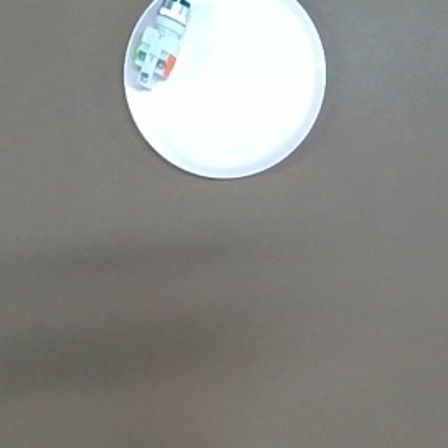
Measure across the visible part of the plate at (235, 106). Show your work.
Real span ≈ 18.4 cm
Opposite edges: (124, 74), (325, 74)
Span in the image = 325 - 124 = 201 px
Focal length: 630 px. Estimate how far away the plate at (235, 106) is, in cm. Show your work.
Depth = focal length * real span / span in the image = 630 * 18.4 / 201 = 57.7 cm
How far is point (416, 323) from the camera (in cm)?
62.7
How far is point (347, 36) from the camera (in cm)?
58.0
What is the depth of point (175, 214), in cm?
61.8
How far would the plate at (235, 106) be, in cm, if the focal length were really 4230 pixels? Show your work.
Depth = focal length * real span / span in the image = 4230 * 18.4 / 201 = 387.2 cm
